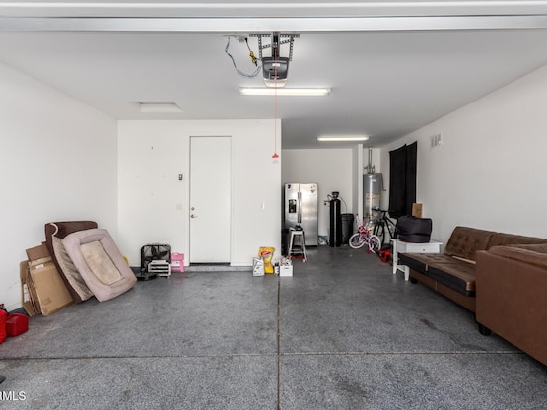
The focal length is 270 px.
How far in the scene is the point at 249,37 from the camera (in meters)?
2.43

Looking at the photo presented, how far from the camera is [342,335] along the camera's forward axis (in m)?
2.64

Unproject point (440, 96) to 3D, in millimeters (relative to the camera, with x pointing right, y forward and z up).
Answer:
(2303, 3807, 1508)

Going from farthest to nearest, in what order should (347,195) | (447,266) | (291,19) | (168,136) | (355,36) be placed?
(347,195)
(168,136)
(447,266)
(355,36)
(291,19)

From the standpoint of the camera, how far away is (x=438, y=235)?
16.6ft

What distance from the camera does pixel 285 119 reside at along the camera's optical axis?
16.3ft

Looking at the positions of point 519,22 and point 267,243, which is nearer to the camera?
point 519,22

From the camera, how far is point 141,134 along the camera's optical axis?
5.01 m

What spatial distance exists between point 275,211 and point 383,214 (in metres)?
3.79

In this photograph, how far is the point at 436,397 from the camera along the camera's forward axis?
6.04 feet

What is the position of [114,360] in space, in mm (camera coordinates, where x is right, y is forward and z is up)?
(-1315, 2255, -1285)

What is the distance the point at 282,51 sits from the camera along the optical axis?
260 centimetres

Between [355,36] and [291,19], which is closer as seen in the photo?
[291,19]

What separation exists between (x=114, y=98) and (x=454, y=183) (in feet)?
17.8

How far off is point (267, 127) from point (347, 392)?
4.17 m

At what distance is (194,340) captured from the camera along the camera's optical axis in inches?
101

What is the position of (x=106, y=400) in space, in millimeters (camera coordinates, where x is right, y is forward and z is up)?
(-1109, 1811, -1301)

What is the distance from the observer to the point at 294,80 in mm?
3289

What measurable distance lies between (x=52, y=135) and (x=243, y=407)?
12.9ft

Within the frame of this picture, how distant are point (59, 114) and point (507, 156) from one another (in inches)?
231

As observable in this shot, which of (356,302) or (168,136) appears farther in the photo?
(168,136)

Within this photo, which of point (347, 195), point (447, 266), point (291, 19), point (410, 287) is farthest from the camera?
point (347, 195)

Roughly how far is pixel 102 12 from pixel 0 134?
195cm
